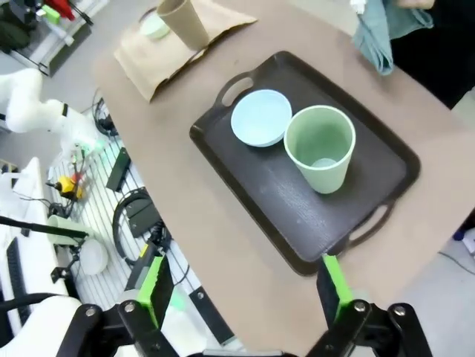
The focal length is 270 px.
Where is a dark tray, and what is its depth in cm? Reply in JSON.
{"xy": [307, 224], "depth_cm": 46.3}
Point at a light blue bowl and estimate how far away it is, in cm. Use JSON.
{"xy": [261, 117], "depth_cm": 49.6}
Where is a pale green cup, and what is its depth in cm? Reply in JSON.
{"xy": [320, 135], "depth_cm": 39.4}
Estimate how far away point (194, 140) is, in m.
0.625
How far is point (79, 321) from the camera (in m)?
0.078
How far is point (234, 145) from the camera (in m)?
0.574
